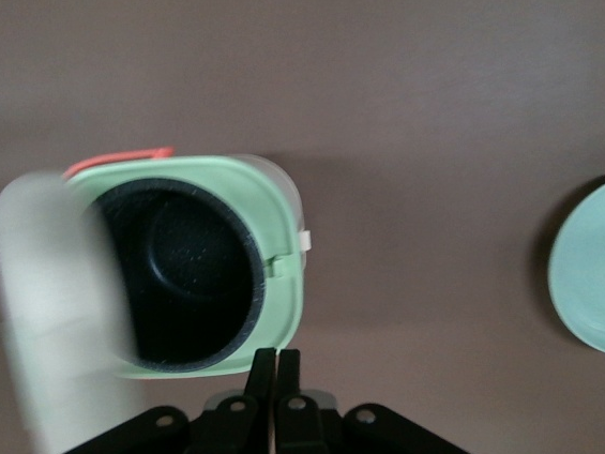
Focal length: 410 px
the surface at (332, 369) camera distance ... 19in.
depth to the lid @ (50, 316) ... 9in.
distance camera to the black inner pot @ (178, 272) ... 12in.
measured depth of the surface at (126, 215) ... 11in.
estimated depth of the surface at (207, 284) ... 12in.
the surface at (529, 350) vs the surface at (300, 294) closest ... The surface at (300, 294).
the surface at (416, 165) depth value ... 17in.
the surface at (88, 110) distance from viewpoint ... 17in.
